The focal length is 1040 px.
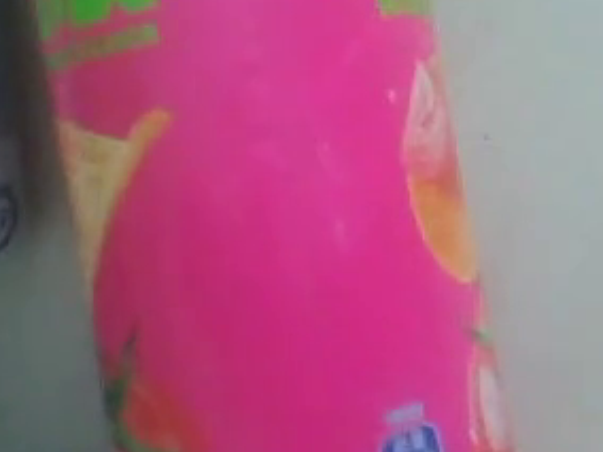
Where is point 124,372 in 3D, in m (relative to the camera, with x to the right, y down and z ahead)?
(-0.026, 0.021, 0.159)

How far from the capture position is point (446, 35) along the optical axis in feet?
0.677

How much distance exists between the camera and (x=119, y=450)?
163 millimetres

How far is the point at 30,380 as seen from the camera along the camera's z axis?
22.6 centimetres

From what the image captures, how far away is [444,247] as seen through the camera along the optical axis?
6.40 inches

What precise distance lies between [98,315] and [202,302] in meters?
0.020

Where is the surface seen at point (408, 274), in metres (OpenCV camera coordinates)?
(0.016, 0.007, 0.156)

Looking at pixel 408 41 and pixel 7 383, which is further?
pixel 7 383

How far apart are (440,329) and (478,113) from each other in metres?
0.063

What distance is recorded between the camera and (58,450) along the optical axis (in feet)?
0.738

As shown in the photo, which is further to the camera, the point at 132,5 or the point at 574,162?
the point at 574,162

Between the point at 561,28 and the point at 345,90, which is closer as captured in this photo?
the point at 345,90

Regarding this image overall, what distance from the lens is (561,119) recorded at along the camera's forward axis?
203 mm

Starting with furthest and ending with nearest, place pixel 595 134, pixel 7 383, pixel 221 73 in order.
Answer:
pixel 7 383
pixel 595 134
pixel 221 73

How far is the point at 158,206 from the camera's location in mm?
153

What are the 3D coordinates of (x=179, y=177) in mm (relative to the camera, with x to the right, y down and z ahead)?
(-18, -7, 152)

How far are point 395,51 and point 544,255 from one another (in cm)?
6.4

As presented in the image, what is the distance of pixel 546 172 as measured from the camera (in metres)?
0.204

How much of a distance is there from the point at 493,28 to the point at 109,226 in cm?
9.1

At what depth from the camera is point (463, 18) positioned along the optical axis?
20.6cm

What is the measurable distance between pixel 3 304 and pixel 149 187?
0.286 feet

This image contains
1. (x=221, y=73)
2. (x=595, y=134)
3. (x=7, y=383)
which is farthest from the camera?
(x=7, y=383)

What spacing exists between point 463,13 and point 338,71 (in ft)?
0.202
